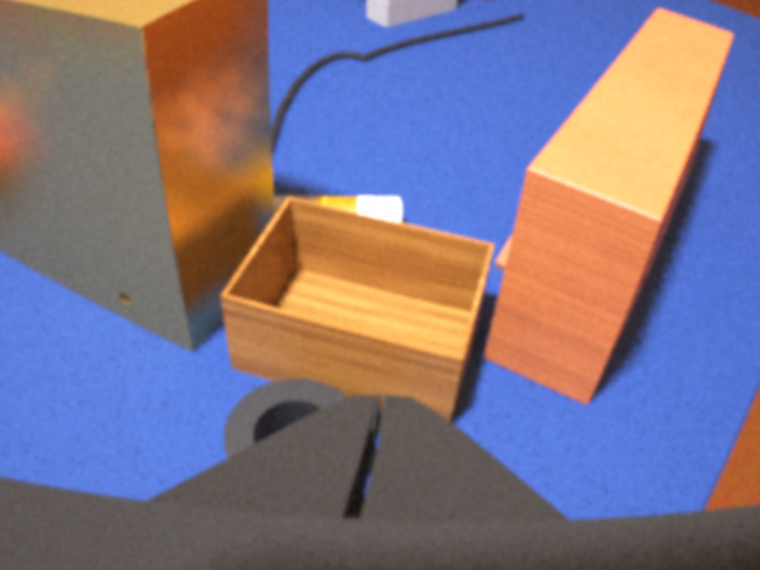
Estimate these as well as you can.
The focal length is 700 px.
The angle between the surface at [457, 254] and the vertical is 0 degrees.
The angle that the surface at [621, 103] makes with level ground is 0 degrees.
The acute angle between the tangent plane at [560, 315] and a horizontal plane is 90 degrees.
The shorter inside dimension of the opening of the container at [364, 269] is 67 mm.
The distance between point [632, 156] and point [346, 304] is 151 mm.
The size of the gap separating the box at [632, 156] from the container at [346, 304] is 7 mm.
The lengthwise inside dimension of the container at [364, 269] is 94 mm.
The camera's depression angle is 44 degrees.
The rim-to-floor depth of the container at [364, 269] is 43 mm.
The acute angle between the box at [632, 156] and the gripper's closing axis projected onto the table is 62 degrees.
